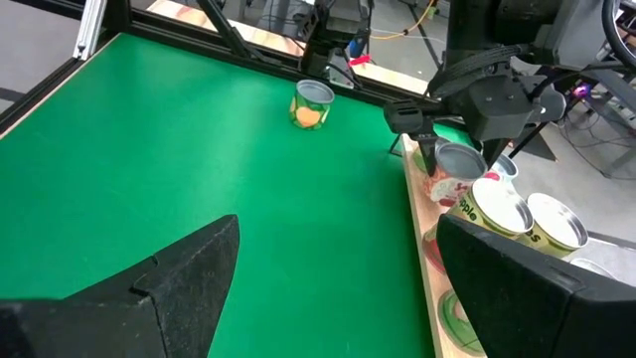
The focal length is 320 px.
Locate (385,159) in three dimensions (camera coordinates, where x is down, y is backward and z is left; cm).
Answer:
(-3.1, -56.3, -12.4)

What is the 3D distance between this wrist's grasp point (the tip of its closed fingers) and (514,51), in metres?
0.266

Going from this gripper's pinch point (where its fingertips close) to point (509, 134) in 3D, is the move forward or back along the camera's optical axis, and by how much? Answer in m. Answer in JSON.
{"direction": "forward", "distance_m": 0.191}

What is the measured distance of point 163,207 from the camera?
14.99 inches

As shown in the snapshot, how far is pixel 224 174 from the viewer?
1.445 ft

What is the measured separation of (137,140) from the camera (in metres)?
0.438

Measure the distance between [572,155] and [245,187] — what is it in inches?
131.02

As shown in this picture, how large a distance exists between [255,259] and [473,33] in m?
0.319

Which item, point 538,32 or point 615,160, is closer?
point 538,32

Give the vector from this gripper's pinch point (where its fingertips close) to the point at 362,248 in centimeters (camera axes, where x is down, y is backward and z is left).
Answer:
(7.3, -31.2, -5.3)

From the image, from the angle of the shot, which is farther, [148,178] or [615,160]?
[615,160]

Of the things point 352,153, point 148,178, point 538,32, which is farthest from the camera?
point 352,153

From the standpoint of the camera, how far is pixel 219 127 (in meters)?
0.499

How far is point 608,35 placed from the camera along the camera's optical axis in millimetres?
234

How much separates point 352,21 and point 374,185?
27.9cm

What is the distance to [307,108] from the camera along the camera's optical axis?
535mm

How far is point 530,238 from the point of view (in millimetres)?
337

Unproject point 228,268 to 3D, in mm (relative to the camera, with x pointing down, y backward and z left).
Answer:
(27, -95, 25)

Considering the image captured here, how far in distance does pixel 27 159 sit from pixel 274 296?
32.7 cm

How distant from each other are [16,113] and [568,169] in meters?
3.277

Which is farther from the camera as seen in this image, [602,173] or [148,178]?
[602,173]

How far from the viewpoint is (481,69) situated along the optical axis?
1.010 ft

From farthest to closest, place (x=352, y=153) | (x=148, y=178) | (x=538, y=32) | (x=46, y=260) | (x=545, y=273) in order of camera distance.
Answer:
1. (x=352, y=153)
2. (x=148, y=178)
3. (x=46, y=260)
4. (x=538, y=32)
5. (x=545, y=273)

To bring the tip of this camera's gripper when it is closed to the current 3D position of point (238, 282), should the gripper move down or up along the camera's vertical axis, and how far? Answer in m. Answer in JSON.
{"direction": "down", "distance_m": 0.094}

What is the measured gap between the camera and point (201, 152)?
455 millimetres

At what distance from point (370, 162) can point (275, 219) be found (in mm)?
208

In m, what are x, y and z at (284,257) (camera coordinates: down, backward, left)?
(0.094, -0.383, 0.034)
